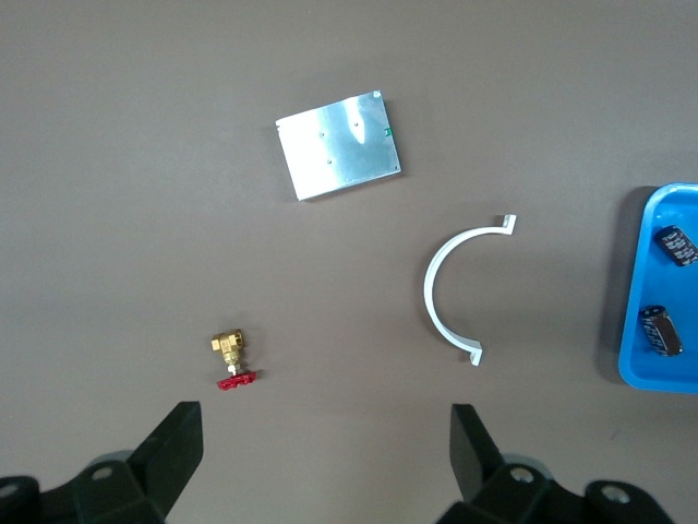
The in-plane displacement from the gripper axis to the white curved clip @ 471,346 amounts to 0.164 m to the right and 0.074 m down.
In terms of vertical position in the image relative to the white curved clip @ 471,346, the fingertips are further down.
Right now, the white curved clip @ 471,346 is 0.418 m from the gripper tips.
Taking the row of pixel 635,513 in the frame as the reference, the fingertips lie above it.
